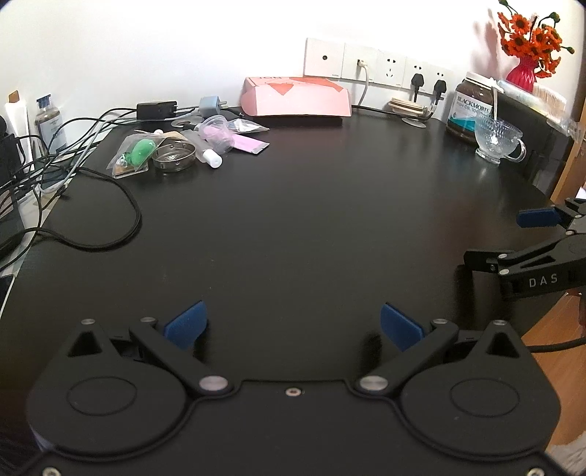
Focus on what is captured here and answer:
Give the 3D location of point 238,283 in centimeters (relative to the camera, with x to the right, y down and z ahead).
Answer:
(-3.5, 3.0, 17.5)

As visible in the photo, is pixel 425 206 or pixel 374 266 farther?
pixel 425 206

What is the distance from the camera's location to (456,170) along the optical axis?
0.36 meters

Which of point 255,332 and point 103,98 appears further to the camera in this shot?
point 103,98

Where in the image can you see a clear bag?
(137, 152)

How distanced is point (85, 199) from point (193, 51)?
0.37 metres

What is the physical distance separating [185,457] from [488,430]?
0.06m

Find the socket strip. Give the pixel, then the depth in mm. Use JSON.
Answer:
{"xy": [377, 68], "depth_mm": 524}

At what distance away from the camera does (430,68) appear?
543mm

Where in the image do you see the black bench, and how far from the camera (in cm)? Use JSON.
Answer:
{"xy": [293, 227], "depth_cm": 22.3}

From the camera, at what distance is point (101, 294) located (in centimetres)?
15.1

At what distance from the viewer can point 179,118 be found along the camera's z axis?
0.42 meters

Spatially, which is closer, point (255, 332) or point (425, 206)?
point (255, 332)

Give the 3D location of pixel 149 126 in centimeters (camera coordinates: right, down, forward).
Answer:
(-24.9, -19.4, 40.1)

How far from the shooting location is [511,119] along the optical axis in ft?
1.39

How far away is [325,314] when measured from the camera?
162mm

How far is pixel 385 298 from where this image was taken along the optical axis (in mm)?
174

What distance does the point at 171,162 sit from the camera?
26.9 centimetres

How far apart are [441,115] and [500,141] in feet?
0.94

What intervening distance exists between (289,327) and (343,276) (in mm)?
56
